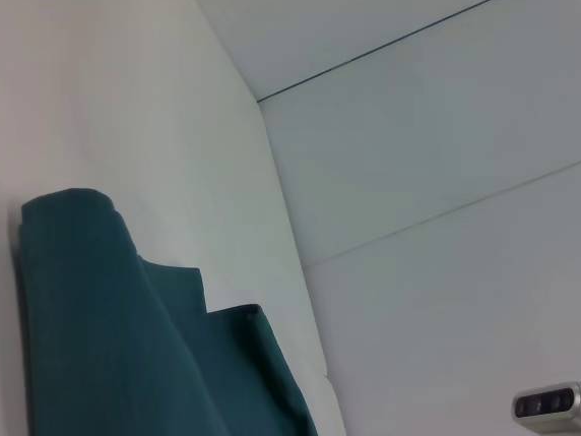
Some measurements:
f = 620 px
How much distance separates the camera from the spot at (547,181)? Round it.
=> 96 cm.
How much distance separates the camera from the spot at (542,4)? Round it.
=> 111 cm.
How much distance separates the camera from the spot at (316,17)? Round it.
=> 110 cm.
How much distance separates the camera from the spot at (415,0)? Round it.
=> 112 cm.
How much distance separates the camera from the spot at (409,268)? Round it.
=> 98 cm.
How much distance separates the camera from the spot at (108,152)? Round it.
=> 47 cm.
